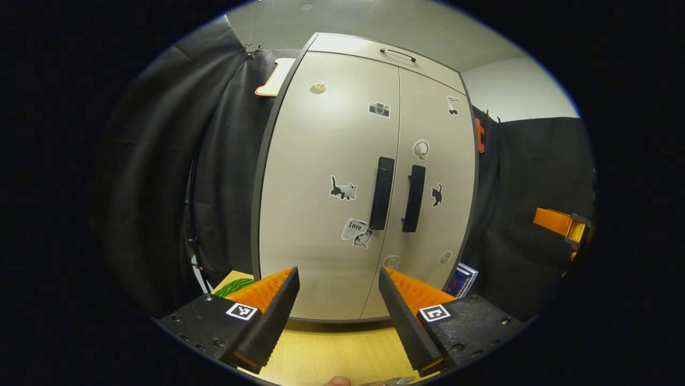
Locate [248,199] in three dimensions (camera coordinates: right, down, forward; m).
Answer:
(-0.376, 0.014, 0.619)

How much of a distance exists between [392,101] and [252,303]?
1.336 ft

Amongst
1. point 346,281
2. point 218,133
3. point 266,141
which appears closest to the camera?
point 266,141

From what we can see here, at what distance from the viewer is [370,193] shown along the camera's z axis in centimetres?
31.1

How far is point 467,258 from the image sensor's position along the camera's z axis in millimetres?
676

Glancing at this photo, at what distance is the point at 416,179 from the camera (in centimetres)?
31.3

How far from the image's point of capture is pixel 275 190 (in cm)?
29.4

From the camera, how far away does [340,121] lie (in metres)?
0.294

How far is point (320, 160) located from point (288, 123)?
0.105m

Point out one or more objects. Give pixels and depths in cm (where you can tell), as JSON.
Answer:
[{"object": "small blue box", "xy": [462, 279], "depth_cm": 37.7}, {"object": "thin handle", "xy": [397, 53]}, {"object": "light wooden table", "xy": [337, 349]}, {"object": "cat sticker", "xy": [344, 190], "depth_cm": 30.6}]

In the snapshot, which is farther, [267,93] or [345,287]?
[267,93]

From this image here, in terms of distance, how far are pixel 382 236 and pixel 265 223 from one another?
0.744 feet

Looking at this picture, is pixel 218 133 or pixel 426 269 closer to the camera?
pixel 426 269

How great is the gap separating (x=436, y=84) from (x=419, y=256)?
493mm

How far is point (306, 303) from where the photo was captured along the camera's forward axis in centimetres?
32.1

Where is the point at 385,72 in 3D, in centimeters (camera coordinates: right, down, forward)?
(10.1, -32.6, 29.1)

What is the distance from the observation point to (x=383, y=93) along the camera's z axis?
0.971ft

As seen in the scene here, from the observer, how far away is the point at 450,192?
1.091ft
